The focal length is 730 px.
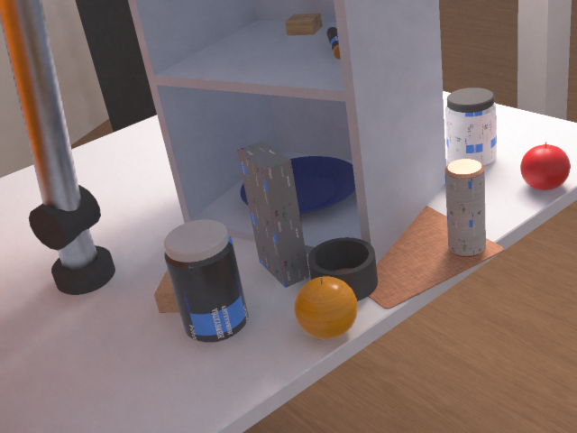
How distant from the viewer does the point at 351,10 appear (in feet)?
2.907

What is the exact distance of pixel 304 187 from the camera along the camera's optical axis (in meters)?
1.268

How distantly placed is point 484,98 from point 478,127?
1.94 inches

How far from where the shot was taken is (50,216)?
1050 mm

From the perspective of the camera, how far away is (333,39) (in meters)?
1.076

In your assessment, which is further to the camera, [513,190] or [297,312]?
[513,190]

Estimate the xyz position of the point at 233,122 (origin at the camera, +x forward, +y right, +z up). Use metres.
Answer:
(1.291, -0.096, 0.166)

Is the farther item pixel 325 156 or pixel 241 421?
pixel 325 156

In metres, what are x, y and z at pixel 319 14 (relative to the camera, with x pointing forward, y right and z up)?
(1.188, 0.050, 0.327)

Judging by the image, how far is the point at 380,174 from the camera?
102.9cm

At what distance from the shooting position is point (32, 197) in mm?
1448

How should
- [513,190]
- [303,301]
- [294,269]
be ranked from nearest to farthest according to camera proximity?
[303,301]
[294,269]
[513,190]

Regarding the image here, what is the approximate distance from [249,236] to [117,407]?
376mm

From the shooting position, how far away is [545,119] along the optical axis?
140.8 centimetres

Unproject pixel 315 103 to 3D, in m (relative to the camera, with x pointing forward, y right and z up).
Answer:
(1.319, 0.050, 0.204)

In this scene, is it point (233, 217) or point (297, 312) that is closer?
point (297, 312)

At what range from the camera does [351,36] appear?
89.6cm

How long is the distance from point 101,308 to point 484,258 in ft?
1.835

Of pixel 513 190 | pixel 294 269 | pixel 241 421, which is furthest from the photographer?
pixel 513 190

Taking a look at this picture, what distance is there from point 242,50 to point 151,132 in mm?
557

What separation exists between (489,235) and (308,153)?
1.383 ft

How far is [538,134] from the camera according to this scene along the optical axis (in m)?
1.356

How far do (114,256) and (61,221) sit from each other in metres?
0.166
